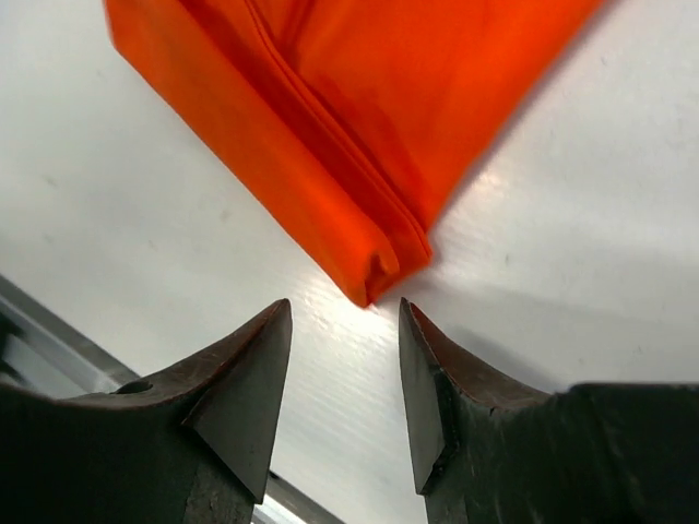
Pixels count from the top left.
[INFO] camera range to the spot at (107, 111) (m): 0.281
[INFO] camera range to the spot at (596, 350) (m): 0.155
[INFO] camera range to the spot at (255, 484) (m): 0.109
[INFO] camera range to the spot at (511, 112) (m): 0.171
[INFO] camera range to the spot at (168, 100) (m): 0.241
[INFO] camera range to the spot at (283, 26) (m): 0.211
